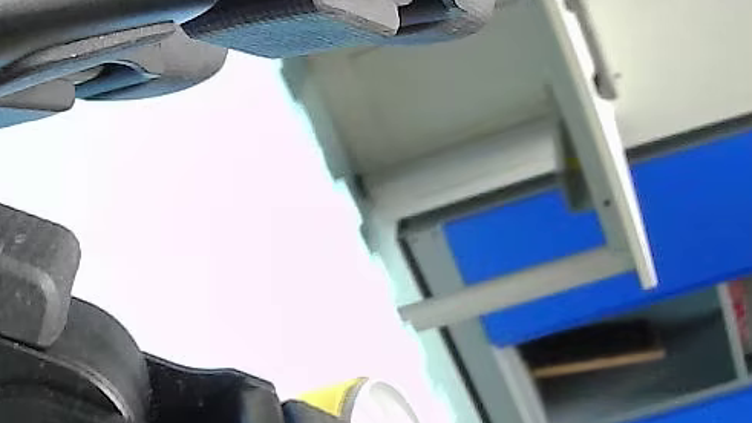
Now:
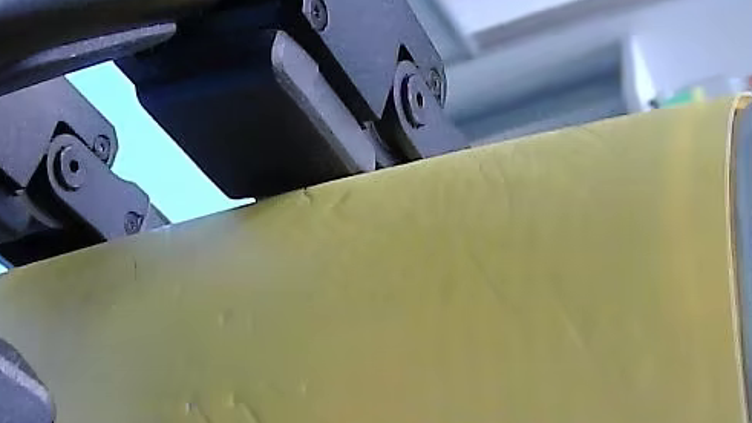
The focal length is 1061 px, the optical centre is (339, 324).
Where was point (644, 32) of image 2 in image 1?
out of view
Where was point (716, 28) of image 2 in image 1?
out of view
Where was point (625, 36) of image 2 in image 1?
out of view
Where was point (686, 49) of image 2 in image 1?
out of view
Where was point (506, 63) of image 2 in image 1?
out of view
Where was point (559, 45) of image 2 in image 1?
out of view
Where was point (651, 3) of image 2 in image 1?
out of view
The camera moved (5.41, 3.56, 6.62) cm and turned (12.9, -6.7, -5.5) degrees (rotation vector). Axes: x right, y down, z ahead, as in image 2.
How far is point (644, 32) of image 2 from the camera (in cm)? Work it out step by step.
Match in image 1: out of view, so can't triangulate
Estimated depth ≈ 198.7 cm
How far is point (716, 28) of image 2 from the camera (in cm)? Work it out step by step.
Match in image 1: out of view, so can't triangulate
Estimated depth ≈ 191.7 cm
